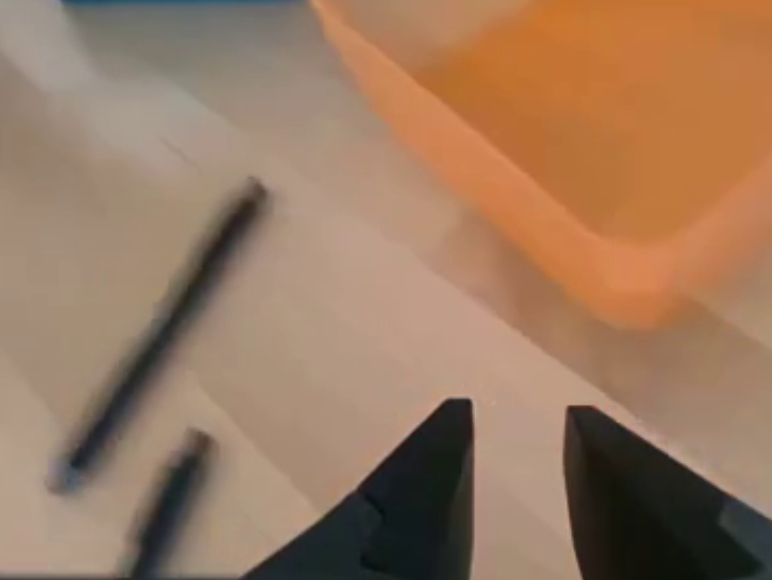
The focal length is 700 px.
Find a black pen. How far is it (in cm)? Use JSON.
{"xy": [139, 371], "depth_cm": 27.2}
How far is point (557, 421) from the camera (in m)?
0.234
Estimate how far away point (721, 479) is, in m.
0.216
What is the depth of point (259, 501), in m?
0.239
